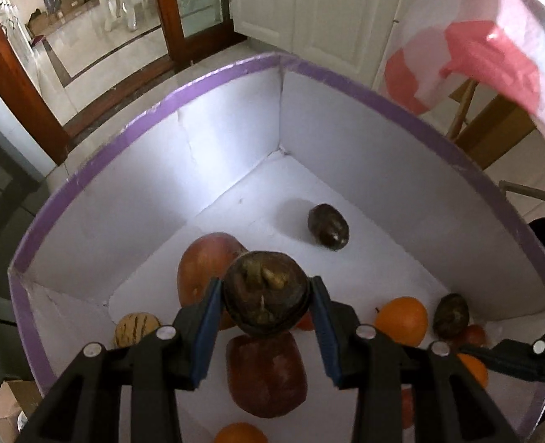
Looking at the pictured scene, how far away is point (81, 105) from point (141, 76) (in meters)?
0.381

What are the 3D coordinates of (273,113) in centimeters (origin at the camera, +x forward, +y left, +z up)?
(21.2, -0.1, 9.4)

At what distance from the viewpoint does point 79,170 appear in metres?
0.114

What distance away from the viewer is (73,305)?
142 mm

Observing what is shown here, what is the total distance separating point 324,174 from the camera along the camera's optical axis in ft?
0.781

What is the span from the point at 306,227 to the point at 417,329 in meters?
0.129

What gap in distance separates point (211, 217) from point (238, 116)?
93 mm

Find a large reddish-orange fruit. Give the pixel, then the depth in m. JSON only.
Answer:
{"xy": [206, 264], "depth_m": 0.150}

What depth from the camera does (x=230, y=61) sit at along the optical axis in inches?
42.97

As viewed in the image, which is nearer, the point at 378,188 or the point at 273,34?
the point at 378,188

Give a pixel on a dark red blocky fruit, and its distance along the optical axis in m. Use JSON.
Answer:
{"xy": [266, 376], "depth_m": 0.134}

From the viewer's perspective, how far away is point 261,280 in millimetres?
110

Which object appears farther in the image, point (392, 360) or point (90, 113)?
point (90, 113)

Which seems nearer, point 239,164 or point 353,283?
point 353,283

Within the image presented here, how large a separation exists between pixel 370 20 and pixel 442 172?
0.784 m

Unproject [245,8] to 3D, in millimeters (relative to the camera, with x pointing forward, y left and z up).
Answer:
(882, 118, 984)

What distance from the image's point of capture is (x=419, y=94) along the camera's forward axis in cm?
13.2

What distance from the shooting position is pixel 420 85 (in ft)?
0.410

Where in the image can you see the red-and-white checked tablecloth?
(518, 43)

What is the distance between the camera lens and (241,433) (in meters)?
0.134
